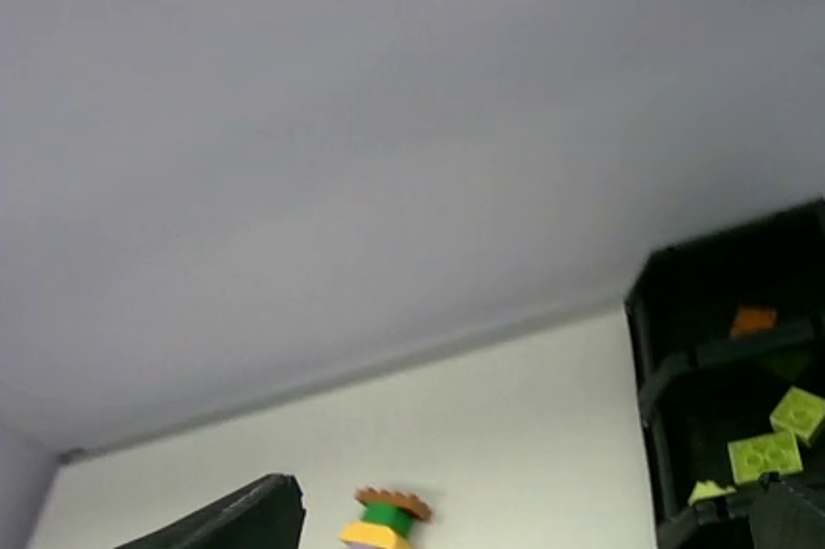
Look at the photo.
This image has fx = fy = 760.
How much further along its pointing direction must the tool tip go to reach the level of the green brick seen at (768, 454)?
Approx. 23.6 cm.
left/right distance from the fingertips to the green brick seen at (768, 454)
For the green brick seen at (768, 454): 17.5 cm right.
